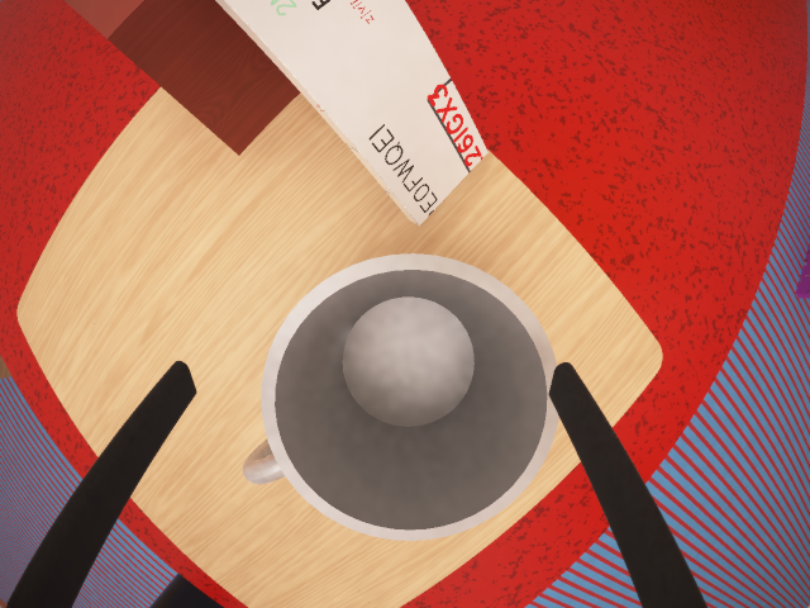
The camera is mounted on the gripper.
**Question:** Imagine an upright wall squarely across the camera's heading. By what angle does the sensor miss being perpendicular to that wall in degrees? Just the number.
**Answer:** 0

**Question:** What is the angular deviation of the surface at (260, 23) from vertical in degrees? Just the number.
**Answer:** 40

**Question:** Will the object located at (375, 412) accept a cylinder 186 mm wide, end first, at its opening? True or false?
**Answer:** false

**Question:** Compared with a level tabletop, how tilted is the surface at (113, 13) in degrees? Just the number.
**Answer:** 0

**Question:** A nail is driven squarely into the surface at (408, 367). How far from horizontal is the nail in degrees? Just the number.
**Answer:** 90

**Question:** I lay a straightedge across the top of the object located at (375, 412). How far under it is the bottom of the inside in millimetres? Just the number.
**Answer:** 93

